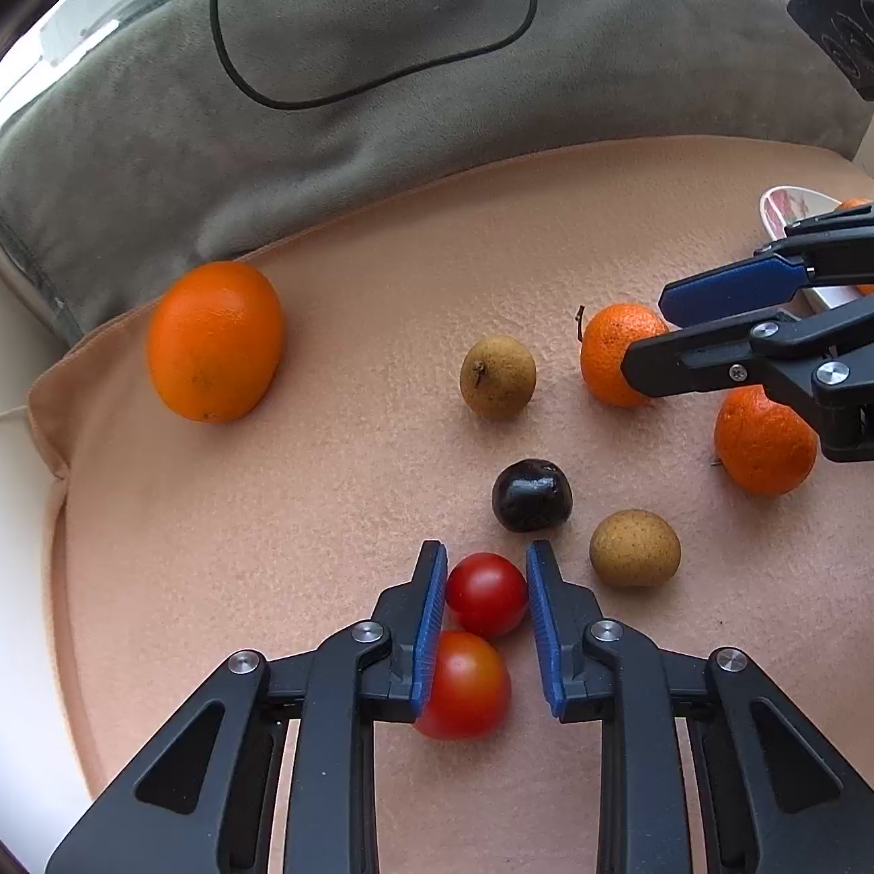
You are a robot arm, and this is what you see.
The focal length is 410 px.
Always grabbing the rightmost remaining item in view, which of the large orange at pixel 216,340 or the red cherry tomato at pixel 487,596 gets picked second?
the large orange
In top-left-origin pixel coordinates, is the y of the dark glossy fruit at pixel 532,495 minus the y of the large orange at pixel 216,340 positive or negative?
positive
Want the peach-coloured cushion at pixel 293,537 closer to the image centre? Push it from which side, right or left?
left
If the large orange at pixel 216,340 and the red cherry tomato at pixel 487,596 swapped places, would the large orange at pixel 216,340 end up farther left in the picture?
no
